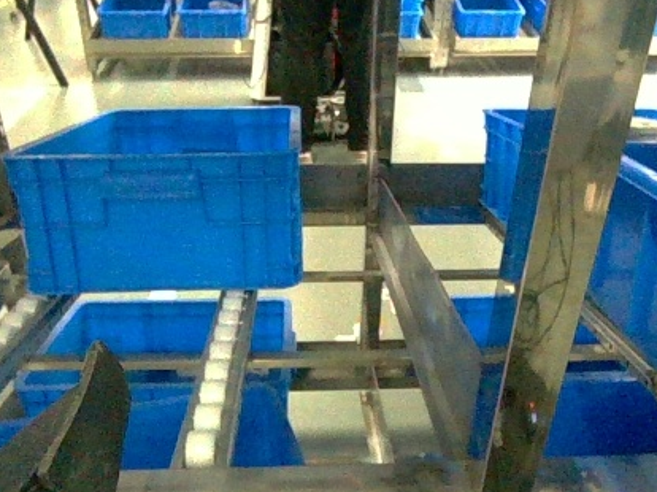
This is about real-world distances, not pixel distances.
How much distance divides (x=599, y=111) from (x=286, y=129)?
31.51 inches

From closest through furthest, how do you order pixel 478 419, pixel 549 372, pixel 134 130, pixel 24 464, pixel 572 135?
pixel 24 464 < pixel 572 135 < pixel 549 372 < pixel 478 419 < pixel 134 130

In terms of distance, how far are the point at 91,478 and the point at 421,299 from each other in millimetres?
642

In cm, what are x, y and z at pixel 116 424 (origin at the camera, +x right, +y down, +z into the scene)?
(-3.2, 2.7, 9.8)

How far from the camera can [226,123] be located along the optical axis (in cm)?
106.7

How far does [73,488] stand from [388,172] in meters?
1.06

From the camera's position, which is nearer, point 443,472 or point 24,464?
point 24,464

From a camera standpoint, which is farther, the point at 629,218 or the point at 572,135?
the point at 629,218

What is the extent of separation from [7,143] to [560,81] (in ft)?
3.24

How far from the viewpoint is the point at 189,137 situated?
3.512 feet

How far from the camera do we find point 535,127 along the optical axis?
32.2 cm

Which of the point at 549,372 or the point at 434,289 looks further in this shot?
the point at 434,289

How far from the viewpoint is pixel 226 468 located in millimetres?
471

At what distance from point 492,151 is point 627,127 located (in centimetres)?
78.2

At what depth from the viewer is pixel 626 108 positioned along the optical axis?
0.968 ft

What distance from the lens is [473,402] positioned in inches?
19.67

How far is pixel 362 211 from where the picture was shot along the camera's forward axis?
1140 millimetres

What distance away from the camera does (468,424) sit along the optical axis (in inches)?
19.91

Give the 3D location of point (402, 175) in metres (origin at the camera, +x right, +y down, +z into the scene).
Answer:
(0.131, -0.125, 1.132)

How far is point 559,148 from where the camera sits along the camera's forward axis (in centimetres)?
30.4

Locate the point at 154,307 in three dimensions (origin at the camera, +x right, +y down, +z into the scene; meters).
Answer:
(-0.337, 0.119, 1.267)

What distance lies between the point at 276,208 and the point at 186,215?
9.9 cm

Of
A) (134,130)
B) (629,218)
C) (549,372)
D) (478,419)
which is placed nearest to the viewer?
(549,372)
